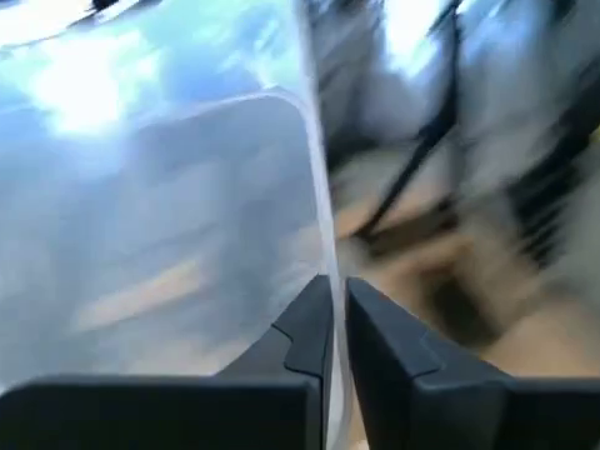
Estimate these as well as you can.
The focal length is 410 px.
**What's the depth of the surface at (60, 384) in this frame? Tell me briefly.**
The surface at (60, 384) lies at roughly 3.5 centimetres from the camera.

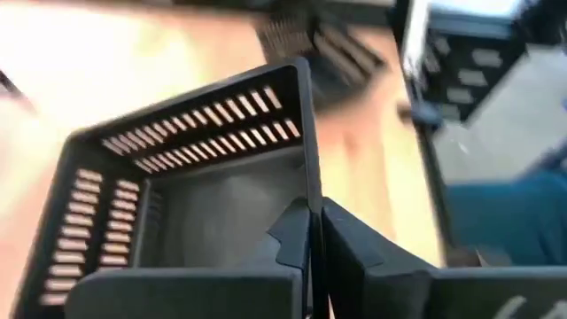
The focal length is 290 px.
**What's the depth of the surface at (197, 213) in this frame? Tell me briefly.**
The surface at (197, 213) lies at roughly 18.9 centimetres from the camera.

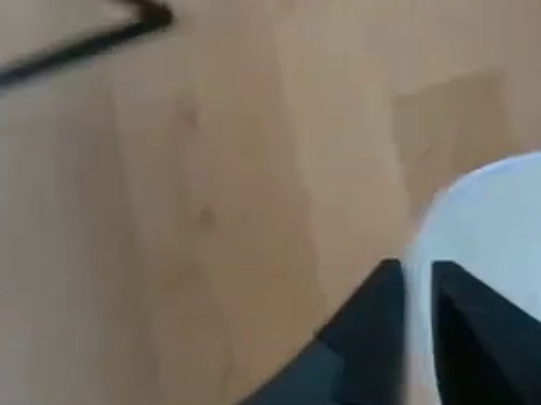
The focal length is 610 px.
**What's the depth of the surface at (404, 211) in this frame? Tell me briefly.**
The surface at (404, 211) lies at roughly 25.3 centimetres from the camera.

